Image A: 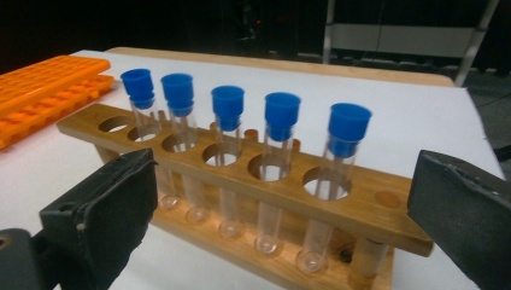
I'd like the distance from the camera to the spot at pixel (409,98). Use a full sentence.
The camera sees the spot at pixel (409,98) at a depth of 35.4 cm.

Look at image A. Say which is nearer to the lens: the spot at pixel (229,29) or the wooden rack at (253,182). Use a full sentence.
From the camera's viewpoint, the closer of the spot at pixel (229,29) and the wooden rack at (253,182) is the wooden rack at (253,182).

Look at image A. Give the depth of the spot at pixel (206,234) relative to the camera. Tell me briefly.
The spot at pixel (206,234) sits 19.0 cm from the camera.

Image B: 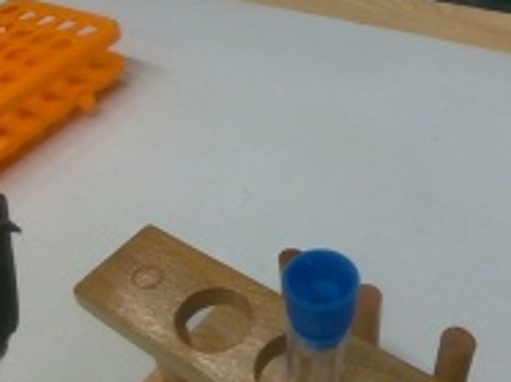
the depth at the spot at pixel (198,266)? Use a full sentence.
The spot at pixel (198,266) is at a depth of 18.8 cm.

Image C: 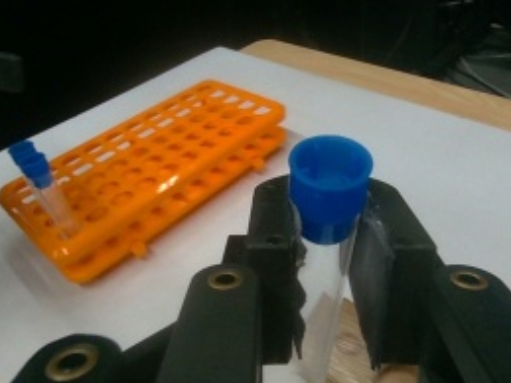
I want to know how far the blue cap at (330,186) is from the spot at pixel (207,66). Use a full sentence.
The distance of the blue cap at (330,186) from the spot at pixel (207,66) is about 59.8 cm.

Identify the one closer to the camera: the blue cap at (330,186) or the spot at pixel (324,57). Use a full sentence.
Of the spot at pixel (324,57) and the blue cap at (330,186), the one nearer the lens is the blue cap at (330,186).

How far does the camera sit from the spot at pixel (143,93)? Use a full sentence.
As far as I can tell, the spot at pixel (143,93) is 59.2 cm from the camera.

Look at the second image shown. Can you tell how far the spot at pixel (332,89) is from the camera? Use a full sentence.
The distance between the lens and the spot at pixel (332,89) is 40.7 cm.

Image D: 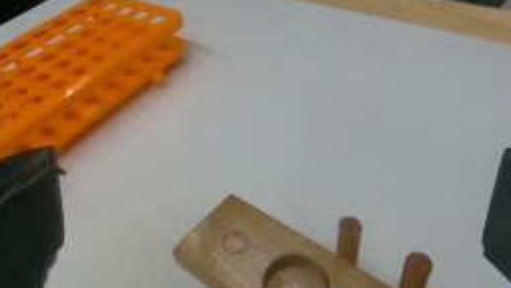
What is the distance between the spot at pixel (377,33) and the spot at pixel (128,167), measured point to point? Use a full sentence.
The distance separating the spot at pixel (377,33) and the spot at pixel (128,167) is roughly 26.0 cm.

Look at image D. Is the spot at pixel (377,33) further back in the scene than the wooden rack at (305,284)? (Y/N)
Y

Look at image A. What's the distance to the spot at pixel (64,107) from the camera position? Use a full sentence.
Relative to the camera, the spot at pixel (64,107) sits at a depth of 37.1 cm.

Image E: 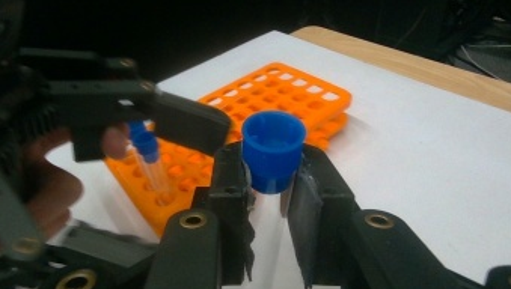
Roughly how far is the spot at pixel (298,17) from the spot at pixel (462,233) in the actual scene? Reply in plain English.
Straight-line distance, the spot at pixel (298,17) to the spot at pixel (462,233): 148.7 cm.

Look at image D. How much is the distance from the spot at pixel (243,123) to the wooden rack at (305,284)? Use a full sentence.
As the crow flies, the spot at pixel (243,123) to the wooden rack at (305,284) is 20.1 cm.

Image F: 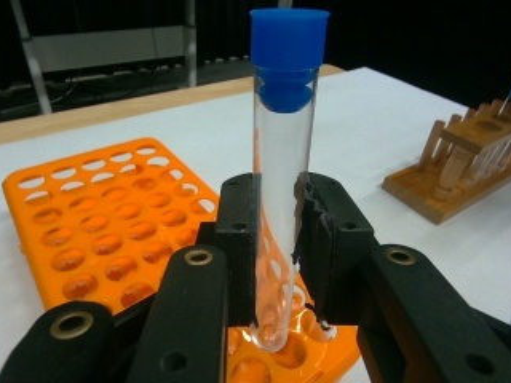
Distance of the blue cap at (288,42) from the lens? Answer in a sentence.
The distance between the camera and the blue cap at (288,42) comes out to 6.0 cm.

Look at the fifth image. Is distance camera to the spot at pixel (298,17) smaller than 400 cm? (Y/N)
Y

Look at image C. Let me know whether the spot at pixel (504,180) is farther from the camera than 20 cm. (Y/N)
Y

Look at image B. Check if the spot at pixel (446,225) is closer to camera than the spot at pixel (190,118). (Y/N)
Y

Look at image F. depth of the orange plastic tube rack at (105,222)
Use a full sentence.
From the lens, the orange plastic tube rack at (105,222) is about 22.4 cm away.

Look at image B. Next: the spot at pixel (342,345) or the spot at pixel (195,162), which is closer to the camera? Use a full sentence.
The nearer to the camera, of the spot at pixel (342,345) and the spot at pixel (195,162), is the spot at pixel (342,345).

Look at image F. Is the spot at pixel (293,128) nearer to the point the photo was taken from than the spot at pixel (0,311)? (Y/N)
Y

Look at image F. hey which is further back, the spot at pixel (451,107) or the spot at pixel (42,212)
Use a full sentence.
Comparing the spot at pixel (451,107) with the spot at pixel (42,212), the object at greater depth is the spot at pixel (451,107).

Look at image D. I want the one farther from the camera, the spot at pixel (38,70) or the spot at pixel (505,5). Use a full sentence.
As for the spot at pixel (38,70) and the spot at pixel (505,5), the farther away is the spot at pixel (505,5).

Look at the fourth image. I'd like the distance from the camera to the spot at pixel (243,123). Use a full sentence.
From the lens, the spot at pixel (243,123) is about 34.3 cm away.

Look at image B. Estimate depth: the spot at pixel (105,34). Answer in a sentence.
The distance between the camera and the spot at pixel (105,34) comes out to 40.6 cm.

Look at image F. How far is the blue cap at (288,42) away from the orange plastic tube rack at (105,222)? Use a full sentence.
Measured point to point, the blue cap at (288,42) and the orange plastic tube rack at (105,222) are 19.9 cm apart.

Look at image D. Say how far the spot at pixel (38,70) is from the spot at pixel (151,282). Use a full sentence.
distance from the spot at pixel (38,70) to the spot at pixel (151,282) is roughly 20.5 cm

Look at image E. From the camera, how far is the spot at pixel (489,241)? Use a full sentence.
The spot at pixel (489,241) appears at a camera distance of 26.5 cm.

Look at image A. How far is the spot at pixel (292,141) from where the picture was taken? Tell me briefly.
The depth of the spot at pixel (292,141) is 12.8 cm.

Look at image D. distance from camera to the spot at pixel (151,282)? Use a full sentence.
As far as I can tell, the spot at pixel (151,282) is 25.1 cm from the camera.

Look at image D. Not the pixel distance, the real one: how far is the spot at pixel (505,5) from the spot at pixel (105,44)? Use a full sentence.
Measured point to point, the spot at pixel (505,5) and the spot at pixel (105,44) are 161.1 cm apart.

